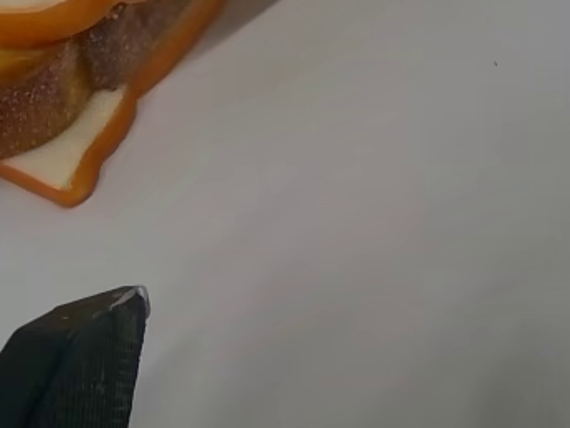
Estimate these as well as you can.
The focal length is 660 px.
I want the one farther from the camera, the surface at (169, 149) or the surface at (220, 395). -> the surface at (169, 149)
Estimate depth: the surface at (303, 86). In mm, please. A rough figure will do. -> 183 millimetres
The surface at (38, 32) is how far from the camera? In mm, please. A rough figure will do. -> 153 millimetres
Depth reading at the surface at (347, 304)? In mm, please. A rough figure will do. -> 145 millimetres
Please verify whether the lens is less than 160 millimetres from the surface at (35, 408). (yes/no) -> yes
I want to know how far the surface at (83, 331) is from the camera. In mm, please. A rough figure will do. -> 80 millimetres
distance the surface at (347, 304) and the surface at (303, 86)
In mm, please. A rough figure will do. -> 68 millimetres
